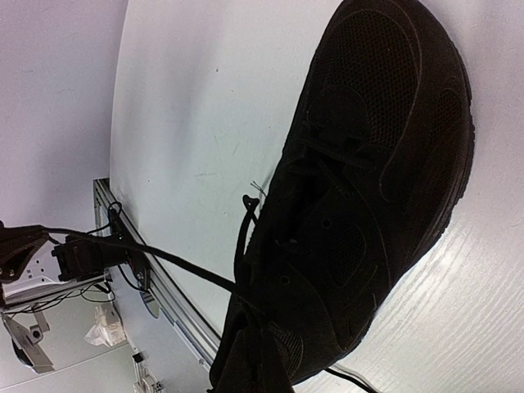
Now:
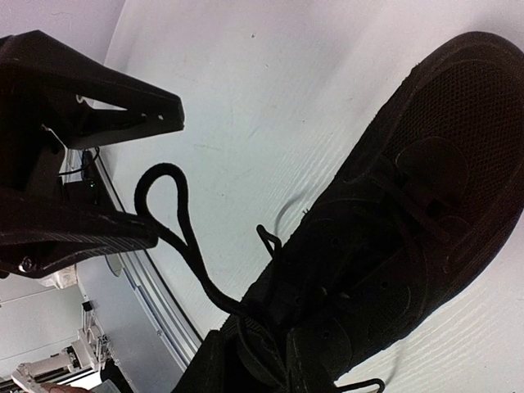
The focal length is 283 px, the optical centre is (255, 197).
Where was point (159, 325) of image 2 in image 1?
[200, 354]
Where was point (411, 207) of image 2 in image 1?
[327, 149]
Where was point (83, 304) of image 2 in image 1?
[134, 356]
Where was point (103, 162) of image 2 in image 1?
[127, 215]
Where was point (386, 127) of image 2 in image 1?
[303, 98]
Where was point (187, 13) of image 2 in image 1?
[166, 66]
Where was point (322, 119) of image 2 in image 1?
[283, 119]
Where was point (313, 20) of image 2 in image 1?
[257, 40]
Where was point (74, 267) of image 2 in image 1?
[120, 323]
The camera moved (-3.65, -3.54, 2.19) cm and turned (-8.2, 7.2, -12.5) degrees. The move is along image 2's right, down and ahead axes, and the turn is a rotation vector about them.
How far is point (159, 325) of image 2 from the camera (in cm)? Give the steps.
Same point in image 1: (200, 354)
Lens distortion: too large to triangulate
Estimated depth ≈ 38.8 cm
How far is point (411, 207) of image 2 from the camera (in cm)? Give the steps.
Same point in image 1: (327, 149)
Lens distortion: too large to triangulate
Estimated depth ≈ 9.5 cm
